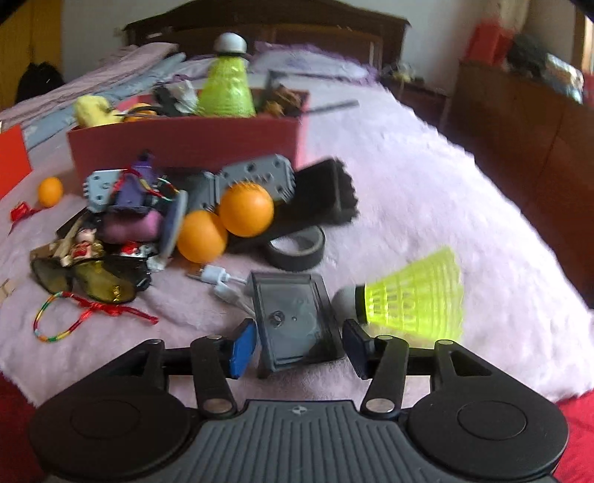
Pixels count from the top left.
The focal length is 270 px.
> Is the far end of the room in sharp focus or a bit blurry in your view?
A bit blurry
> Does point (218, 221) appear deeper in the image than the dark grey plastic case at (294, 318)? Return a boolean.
True
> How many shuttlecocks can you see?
Two
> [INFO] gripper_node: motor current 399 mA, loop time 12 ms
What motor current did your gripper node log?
The gripper node logged a motor current of 399 mA.
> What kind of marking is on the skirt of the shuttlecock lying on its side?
A ribbed, net-like pattern
